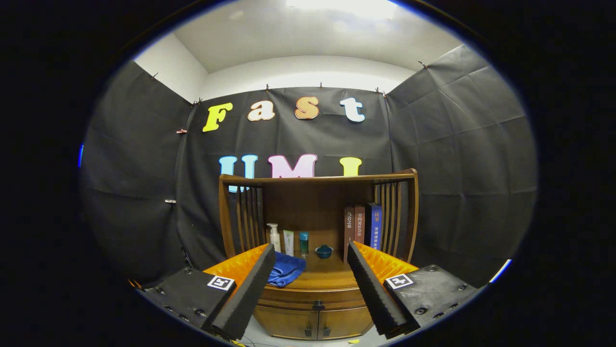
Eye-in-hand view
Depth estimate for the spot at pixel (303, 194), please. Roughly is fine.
~73 centimeters
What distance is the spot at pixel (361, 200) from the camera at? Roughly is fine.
~69 centimeters
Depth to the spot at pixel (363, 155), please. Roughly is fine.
~107 centimeters
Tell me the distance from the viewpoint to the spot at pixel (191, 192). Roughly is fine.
~102 centimeters
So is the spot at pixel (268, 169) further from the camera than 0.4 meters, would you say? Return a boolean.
true
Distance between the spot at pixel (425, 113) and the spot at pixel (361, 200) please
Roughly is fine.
~84 centimeters
